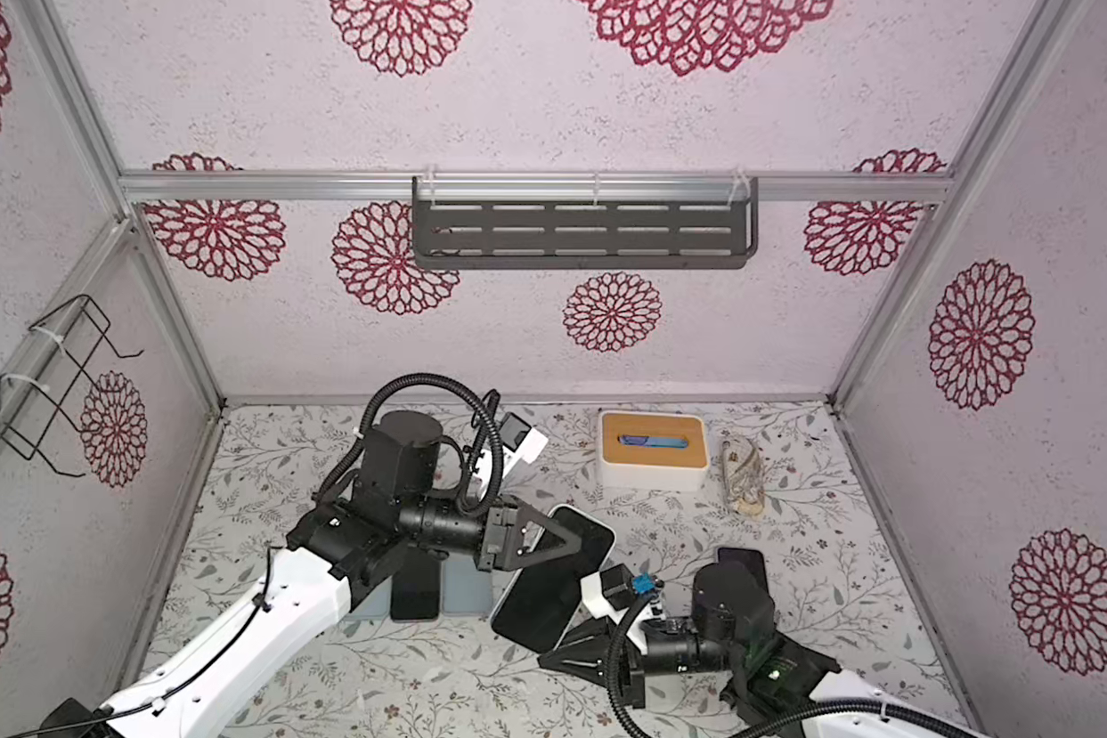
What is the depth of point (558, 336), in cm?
118.2
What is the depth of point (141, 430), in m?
1.040
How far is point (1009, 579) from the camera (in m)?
0.891
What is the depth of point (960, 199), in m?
0.948
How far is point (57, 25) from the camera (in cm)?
79.0
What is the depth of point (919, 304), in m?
1.069
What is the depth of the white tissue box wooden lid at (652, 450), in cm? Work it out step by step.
Edge pixels: (595, 450), (709, 450)
Actual span ~ 18.7 cm
Apparent span = 709 - 595 = 114 px
Focal length ~ 660 px
Depth = focal length * actual span / apparent span = 660 * 18.7 / 114 = 108.3 cm
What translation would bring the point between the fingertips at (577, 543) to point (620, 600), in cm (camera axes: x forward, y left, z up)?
-5.4, -3.2, -4.5
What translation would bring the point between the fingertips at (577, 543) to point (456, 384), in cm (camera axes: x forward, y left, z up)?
-12.7, 11.2, 14.3
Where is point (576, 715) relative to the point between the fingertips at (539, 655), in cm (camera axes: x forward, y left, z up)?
18.9, -6.1, -13.4
